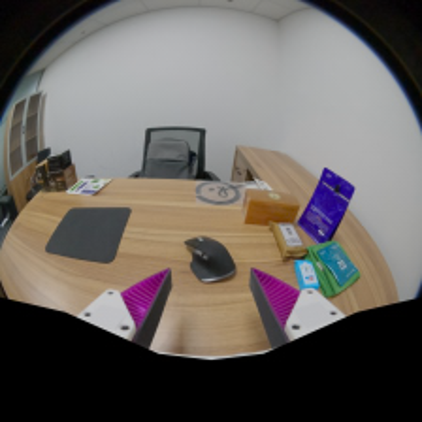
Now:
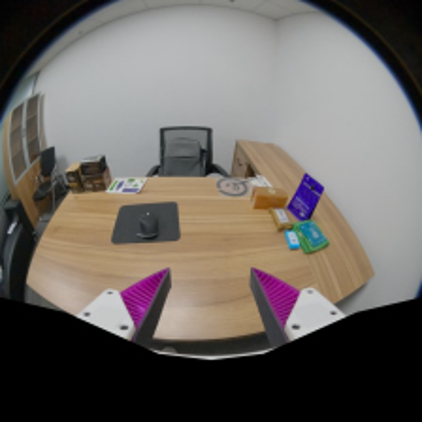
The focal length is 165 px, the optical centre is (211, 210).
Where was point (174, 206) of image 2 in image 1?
[126, 212]
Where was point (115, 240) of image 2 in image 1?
[49, 246]
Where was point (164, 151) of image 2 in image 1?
[147, 153]
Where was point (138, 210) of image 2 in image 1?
[84, 214]
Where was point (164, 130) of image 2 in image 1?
[151, 131]
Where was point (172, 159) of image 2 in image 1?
[155, 162]
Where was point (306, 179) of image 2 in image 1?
[326, 177]
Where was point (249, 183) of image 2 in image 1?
[243, 188]
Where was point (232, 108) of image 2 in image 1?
[233, 112]
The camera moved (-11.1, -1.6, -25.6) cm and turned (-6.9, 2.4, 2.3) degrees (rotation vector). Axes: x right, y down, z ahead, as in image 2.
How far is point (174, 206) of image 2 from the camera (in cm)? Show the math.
In image 1: (126, 212)
Lens distortion: too large to triangulate
Depth ≈ 67.4 cm
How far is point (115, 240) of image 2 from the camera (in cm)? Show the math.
In image 1: (49, 246)
Lens distortion: too large to triangulate
Depth ≈ 50.8 cm
